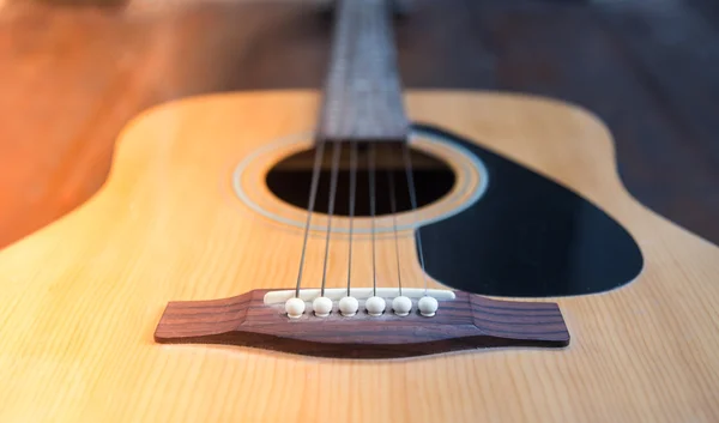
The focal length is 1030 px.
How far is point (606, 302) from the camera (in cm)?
41.5
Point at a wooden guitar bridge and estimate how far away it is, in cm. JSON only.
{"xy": [363, 328], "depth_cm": 39.5}
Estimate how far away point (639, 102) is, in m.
0.628
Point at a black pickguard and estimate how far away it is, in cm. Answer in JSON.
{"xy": [526, 237], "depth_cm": 46.0}
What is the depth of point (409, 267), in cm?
43.5
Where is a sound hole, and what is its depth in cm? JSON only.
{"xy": [386, 162], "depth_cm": 54.3}
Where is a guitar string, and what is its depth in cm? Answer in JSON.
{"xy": [310, 207], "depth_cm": 47.8}
